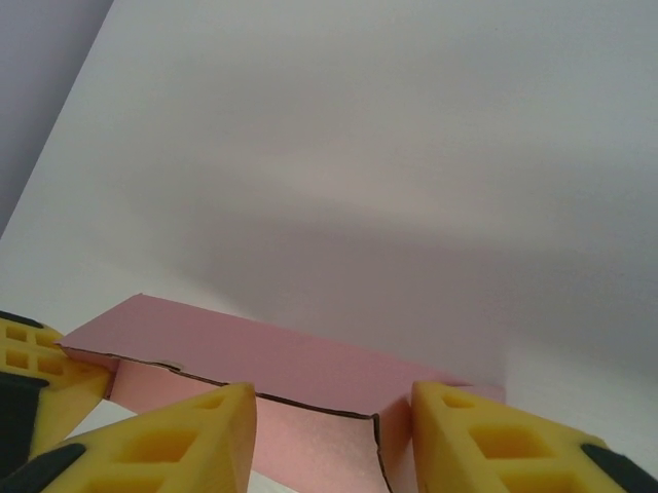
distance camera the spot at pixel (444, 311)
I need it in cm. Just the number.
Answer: 21.1
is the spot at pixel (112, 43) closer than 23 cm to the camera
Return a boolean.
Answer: false
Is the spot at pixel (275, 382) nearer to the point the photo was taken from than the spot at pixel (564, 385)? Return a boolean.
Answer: true
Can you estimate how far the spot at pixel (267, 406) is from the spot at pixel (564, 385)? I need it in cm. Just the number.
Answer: 13.8
